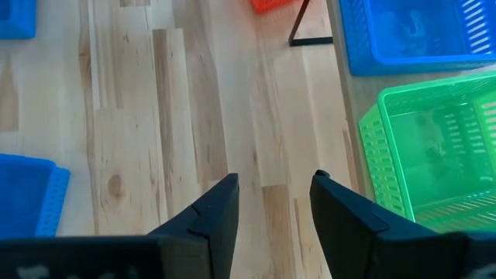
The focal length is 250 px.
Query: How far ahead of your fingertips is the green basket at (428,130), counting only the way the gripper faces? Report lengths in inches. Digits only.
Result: 5.2
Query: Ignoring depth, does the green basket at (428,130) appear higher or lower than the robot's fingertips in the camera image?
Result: Higher
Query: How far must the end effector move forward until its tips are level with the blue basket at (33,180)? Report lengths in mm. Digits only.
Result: 190
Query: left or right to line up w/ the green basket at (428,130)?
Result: right
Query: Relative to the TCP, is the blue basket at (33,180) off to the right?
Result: No
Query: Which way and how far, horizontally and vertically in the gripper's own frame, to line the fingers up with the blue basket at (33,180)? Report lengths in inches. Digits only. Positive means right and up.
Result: [-11.7, -4.2]
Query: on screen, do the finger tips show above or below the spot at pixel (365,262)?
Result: Above
